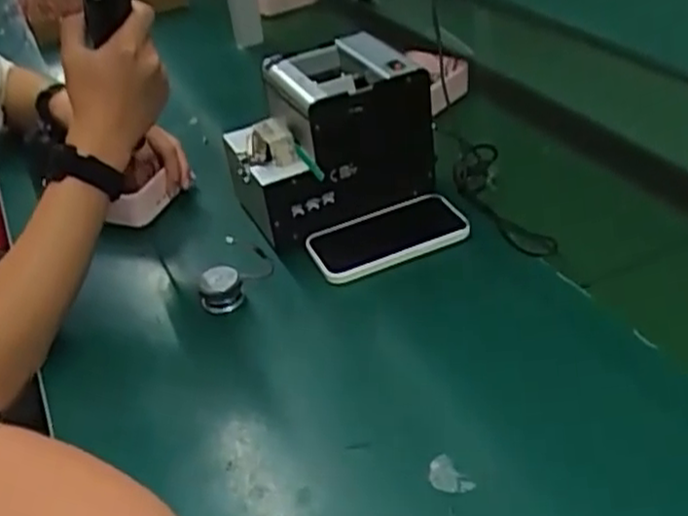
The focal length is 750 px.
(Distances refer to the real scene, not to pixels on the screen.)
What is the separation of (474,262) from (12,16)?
4.009 ft

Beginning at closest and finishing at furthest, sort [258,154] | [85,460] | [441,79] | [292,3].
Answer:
[85,460], [258,154], [441,79], [292,3]

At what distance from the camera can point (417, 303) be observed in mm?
732

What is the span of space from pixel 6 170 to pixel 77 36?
1.102ft

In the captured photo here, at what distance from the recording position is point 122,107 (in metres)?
0.64

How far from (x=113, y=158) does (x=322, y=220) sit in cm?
20.6

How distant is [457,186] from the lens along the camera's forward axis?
0.81 m

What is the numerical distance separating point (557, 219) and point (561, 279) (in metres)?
0.20

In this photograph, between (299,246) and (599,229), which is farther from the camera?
(599,229)

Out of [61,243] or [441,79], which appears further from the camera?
[441,79]

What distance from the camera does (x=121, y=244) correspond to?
0.79 m

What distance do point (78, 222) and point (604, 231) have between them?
1.821ft

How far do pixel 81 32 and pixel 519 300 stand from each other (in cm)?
46.6

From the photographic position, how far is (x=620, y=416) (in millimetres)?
661

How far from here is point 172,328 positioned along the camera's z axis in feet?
2.24

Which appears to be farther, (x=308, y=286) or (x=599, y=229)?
(x=599, y=229)

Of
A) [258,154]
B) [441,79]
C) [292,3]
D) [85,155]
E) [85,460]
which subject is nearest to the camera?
[85,460]

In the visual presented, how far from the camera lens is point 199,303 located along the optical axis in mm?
684

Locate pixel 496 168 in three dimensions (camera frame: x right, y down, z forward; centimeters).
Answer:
(16.8, -9.8, 81.9)

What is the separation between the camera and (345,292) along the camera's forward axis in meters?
0.73

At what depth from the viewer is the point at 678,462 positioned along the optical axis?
1.880ft

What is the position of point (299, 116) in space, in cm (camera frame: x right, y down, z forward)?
(-4.3, -13.6, 71.6)

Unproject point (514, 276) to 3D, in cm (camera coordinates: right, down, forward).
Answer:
(16.0, 1.7, 70.1)
